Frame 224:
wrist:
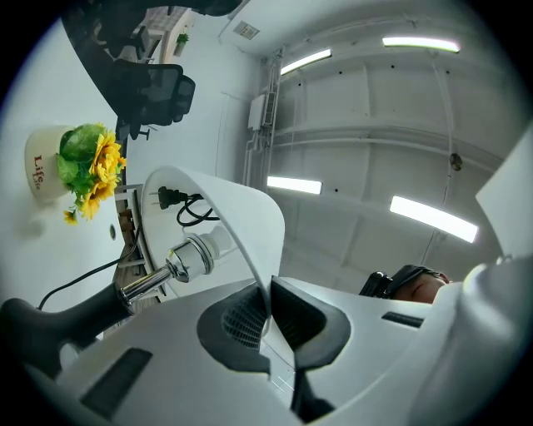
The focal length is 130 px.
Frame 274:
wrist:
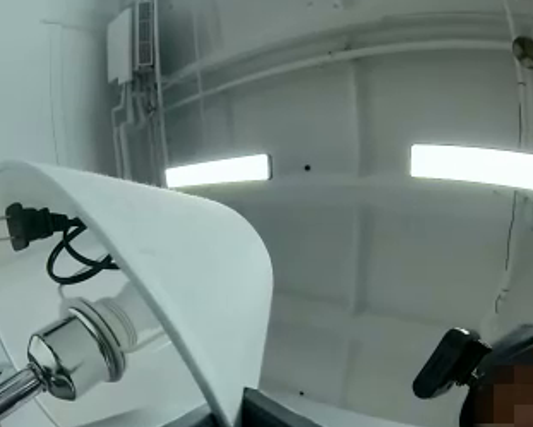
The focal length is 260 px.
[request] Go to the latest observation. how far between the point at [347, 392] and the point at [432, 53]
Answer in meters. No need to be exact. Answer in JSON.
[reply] {"answer_m": 3.7}
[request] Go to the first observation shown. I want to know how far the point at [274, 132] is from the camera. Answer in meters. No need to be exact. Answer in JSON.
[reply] {"answer_m": 2.9}
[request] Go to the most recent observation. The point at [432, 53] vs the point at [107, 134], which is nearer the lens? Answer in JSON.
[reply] {"answer": "point at [432, 53]"}
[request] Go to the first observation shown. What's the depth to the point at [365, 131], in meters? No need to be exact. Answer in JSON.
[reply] {"answer_m": 1.7}
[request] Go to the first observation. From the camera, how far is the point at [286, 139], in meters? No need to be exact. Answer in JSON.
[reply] {"answer_m": 2.9}
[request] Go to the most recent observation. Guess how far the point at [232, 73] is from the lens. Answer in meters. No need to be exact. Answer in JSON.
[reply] {"answer_m": 2.8}
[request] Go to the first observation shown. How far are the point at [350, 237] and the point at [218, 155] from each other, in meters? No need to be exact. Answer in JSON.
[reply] {"answer_m": 3.6}
